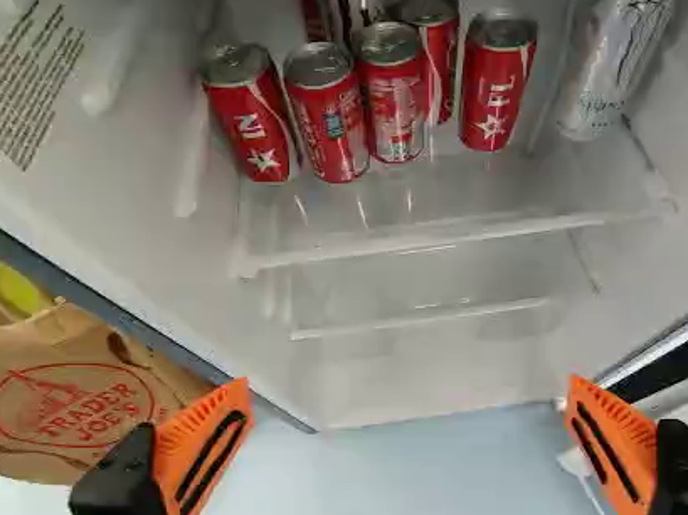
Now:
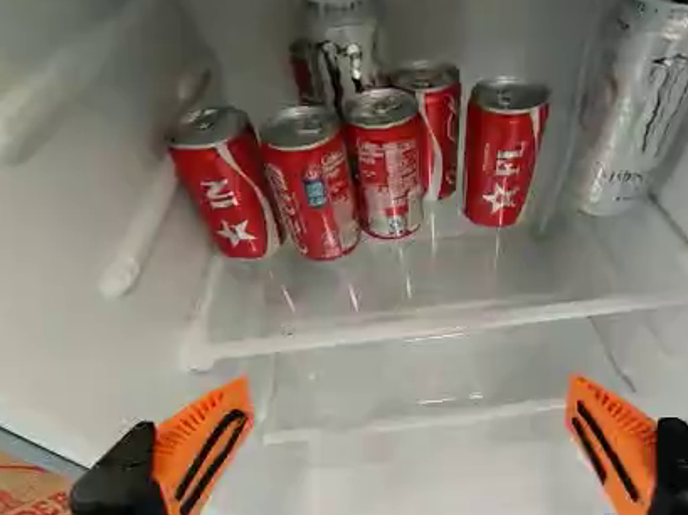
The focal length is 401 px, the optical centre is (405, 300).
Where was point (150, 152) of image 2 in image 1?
[187, 87]
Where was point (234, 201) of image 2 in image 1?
[262, 132]
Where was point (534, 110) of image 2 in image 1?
[522, 48]
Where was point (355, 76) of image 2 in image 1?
[363, 8]
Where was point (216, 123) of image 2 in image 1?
[243, 61]
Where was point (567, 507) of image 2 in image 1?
[538, 387]
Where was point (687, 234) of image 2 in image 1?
[650, 157]
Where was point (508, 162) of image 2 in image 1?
[500, 94]
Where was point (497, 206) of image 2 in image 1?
[488, 132]
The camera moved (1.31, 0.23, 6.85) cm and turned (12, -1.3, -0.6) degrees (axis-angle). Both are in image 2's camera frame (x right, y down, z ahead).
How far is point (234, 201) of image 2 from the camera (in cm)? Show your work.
In image 1: (262, 132)
Lens distortion: small
Corrected for the turn = (262, 132) rotated by (-12, 1.3, 0.6) degrees = (282, 224)
Shift in x = 282 - 234 = 48 px
Pixels from centre = 282 - 405 = -123 px
Depth = (focal length * move right - pixels from centre * move ahead) / shift = (401 * 1.31 - (-123) * 6.85) / 48 = (525.31 - (-842.55)) / 48 = 1367.86 / 48 = 28.5 cm
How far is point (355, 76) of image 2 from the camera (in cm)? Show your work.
In image 1: (363, 8)
Lens distortion: small
Corrected for the turn = (363, 8) rotated by (-12, 1.3, 0.6) degrees = (379, 121)
Shift in y = 121 - 76 = 45 px
Pixels from centre = 121 - 300 = -179 px
Depth = (focal length * move down - pixels from centre * move ahead) / shift = (401 * 0.23 - (-179) * 6.85) / 45 = (92.23 - (-1226.15)) / 45 = 1318.38 / 45 = 29.3 cm
